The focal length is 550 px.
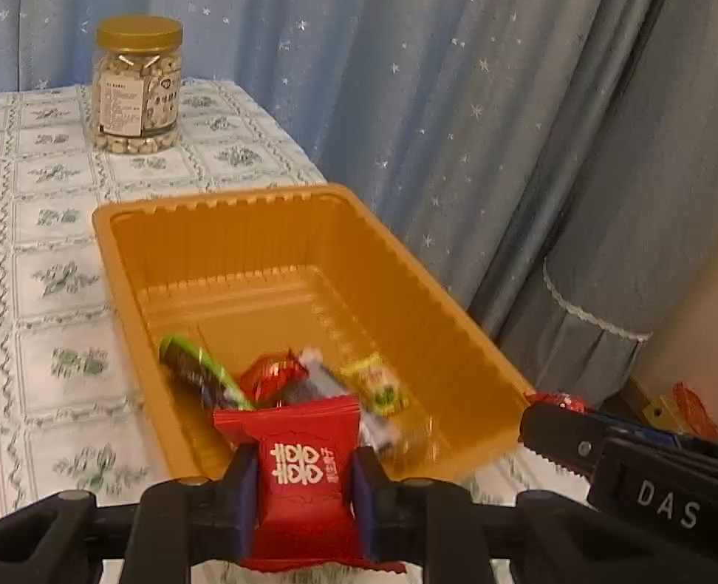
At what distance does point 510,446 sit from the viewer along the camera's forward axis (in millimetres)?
290

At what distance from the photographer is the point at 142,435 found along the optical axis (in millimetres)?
304

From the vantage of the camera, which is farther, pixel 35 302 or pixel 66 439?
pixel 35 302

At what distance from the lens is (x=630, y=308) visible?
1.268m

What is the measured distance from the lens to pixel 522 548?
0.288 feet

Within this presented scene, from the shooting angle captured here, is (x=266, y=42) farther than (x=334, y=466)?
Yes

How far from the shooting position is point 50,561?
0.206 ft

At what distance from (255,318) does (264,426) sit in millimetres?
263

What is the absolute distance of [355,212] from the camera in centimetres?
44.5

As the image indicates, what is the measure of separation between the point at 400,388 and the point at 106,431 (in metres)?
0.205

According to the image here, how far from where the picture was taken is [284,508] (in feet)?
0.431

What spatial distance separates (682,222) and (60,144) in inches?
47.70

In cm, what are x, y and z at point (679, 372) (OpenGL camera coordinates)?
(97.5, -22.5, -145.2)

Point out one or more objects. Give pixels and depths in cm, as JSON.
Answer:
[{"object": "orange plastic tray", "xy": [190, 211], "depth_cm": 39.7}, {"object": "gold lid", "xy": [139, 35], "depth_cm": 48.8}]

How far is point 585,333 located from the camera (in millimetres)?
1325

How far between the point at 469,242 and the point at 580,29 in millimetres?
622

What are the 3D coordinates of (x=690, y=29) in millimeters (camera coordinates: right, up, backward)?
(703, 553, -908)
